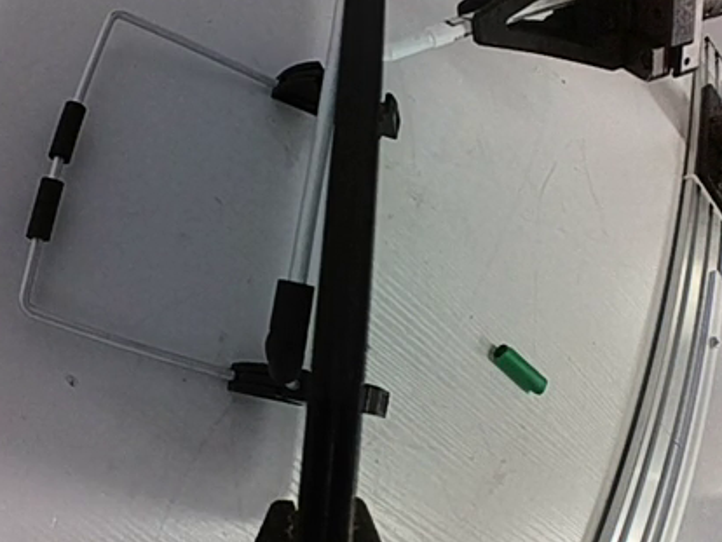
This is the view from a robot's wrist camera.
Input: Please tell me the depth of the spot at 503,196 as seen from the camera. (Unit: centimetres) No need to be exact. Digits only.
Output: 39
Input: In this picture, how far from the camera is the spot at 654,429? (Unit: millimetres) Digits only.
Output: 418
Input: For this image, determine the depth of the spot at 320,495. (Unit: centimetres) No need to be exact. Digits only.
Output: 6
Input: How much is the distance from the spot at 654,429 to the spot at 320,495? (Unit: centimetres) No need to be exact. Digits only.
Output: 44
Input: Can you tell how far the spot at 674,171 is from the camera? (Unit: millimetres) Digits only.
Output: 565
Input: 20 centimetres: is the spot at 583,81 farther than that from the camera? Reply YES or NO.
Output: YES.
